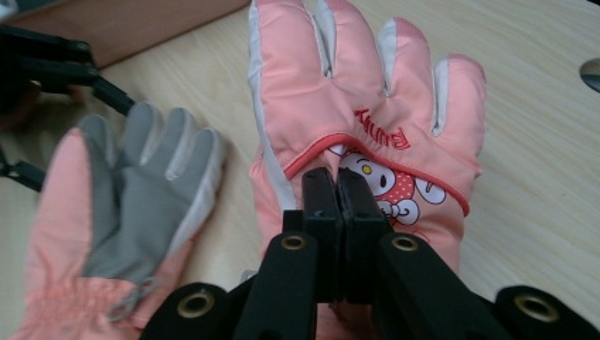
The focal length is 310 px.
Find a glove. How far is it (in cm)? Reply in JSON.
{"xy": [128, 200], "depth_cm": 20.1}
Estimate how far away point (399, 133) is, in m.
0.127
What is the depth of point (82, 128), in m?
0.244
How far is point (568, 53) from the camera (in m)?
0.274
